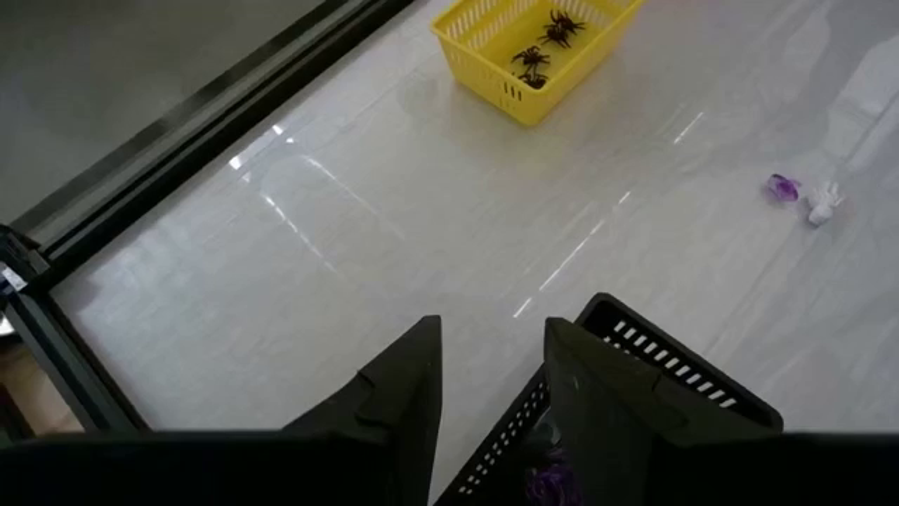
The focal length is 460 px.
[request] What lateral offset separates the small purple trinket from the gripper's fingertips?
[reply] 23.8 cm to the right
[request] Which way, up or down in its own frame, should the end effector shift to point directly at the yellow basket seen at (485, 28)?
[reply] up
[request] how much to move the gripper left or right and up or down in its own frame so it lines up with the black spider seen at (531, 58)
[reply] 5.8 cm to the right, 8.4 cm up
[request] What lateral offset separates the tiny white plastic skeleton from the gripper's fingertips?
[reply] 26.0 cm to the right
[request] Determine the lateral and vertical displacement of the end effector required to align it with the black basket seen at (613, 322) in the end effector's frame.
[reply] 8.3 cm to the right, 7.2 cm down
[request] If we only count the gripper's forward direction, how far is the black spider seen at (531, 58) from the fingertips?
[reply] 34.2 cm
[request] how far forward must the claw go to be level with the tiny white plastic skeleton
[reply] 22.7 cm
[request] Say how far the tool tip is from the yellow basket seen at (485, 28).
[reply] 36.4 cm
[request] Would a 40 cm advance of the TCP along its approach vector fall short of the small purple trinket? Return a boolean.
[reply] false
